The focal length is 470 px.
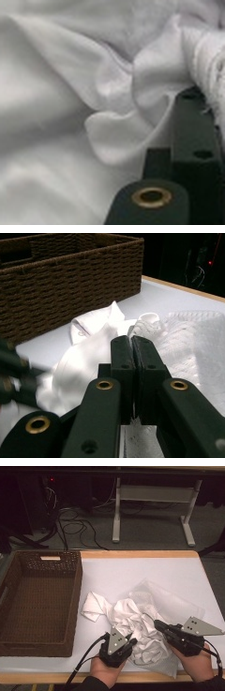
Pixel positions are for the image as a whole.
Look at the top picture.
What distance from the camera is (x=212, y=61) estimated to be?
0.312 ft

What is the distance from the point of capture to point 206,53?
97 mm

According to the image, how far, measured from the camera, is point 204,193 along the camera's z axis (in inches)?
3.02

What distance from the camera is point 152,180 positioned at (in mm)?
75

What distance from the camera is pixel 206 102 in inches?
3.76

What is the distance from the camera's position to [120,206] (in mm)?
69

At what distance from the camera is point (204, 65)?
0.096 m

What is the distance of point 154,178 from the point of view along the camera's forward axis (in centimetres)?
7.5
